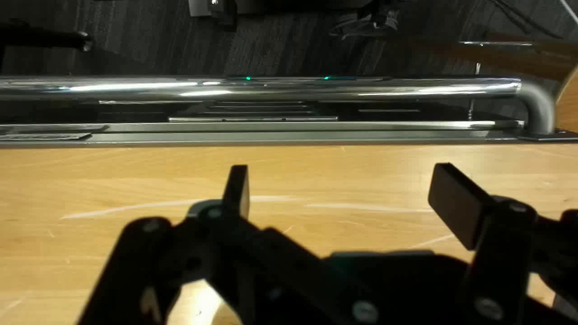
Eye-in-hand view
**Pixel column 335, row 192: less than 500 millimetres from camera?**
Yes

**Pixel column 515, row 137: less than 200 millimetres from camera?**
No

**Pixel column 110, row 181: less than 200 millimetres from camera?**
No

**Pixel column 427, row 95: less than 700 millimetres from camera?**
Yes

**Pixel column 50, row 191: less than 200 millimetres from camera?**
No

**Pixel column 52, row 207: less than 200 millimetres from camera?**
No

